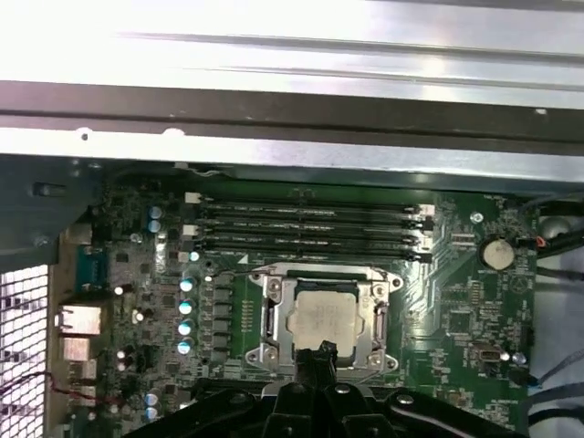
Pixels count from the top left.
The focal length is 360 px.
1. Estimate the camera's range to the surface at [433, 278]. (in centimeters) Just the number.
24.6
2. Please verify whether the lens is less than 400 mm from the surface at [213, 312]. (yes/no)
Yes
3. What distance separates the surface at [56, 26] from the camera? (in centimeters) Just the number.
25.6
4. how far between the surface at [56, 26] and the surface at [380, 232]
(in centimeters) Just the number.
27.2
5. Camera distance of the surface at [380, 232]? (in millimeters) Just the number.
243
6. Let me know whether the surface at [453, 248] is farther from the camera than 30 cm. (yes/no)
No
